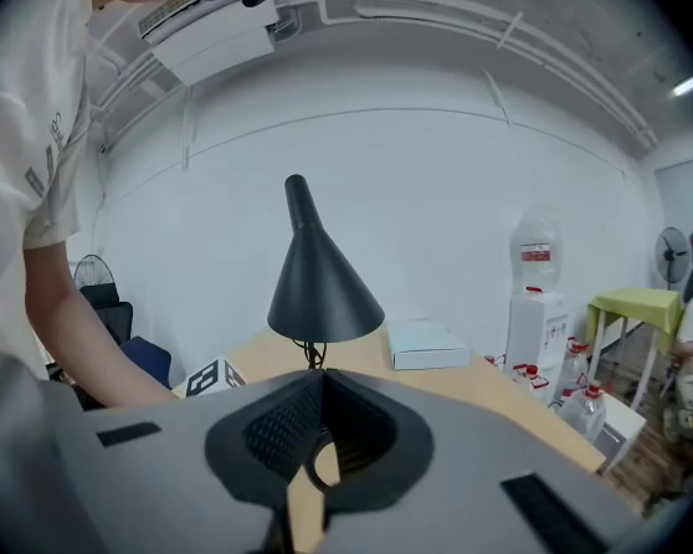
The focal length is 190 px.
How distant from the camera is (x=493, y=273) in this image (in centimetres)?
107.1

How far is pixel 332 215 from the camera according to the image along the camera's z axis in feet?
3.577

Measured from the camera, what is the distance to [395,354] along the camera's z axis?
0.550m

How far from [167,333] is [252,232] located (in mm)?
1261

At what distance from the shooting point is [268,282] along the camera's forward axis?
3.695 ft

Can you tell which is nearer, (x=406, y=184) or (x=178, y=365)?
(x=406, y=184)

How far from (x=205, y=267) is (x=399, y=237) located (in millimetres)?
1340

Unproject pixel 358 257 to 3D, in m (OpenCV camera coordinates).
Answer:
(0.070, -0.113, 1.099)

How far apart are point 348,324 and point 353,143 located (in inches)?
49.72

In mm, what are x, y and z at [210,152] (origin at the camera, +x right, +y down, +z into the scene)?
(-1047, -997, 1093)

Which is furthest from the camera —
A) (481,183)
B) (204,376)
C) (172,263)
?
(172,263)

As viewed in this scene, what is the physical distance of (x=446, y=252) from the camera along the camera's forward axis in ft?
3.534

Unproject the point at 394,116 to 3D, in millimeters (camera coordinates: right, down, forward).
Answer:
(345, -1088, 1038)

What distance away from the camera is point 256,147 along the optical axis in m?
1.080

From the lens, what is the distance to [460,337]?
1.099 metres

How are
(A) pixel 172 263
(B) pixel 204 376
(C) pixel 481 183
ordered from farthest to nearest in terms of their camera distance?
(A) pixel 172 263 → (C) pixel 481 183 → (B) pixel 204 376

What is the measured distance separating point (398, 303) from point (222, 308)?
118.3cm

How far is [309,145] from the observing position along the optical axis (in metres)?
1.069

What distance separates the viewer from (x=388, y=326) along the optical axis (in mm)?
822

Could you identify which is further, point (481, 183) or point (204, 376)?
point (481, 183)

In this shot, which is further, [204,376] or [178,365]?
[178,365]

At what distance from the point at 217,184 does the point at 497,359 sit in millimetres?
2336

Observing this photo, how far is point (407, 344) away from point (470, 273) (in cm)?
79.0
